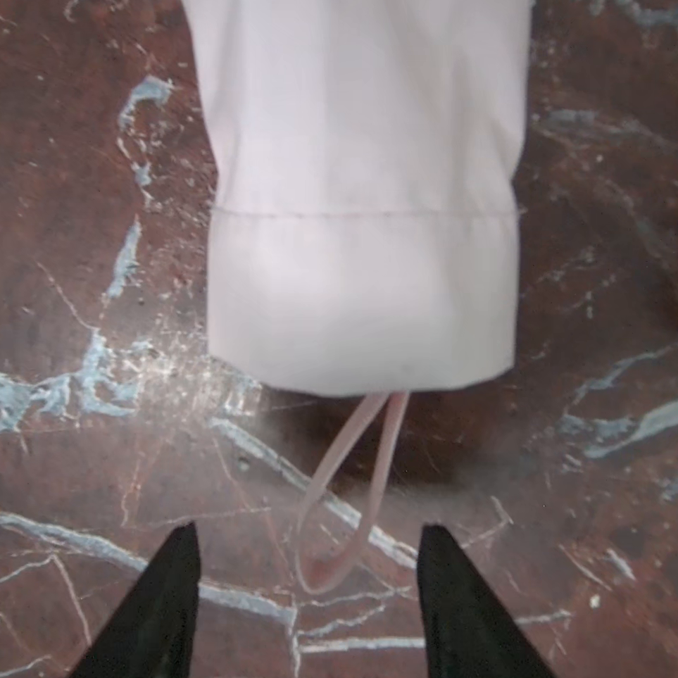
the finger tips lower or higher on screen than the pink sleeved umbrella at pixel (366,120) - lower
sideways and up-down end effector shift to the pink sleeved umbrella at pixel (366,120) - 0.3 inches to the right and 3.0 inches up
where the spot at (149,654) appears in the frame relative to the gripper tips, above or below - below
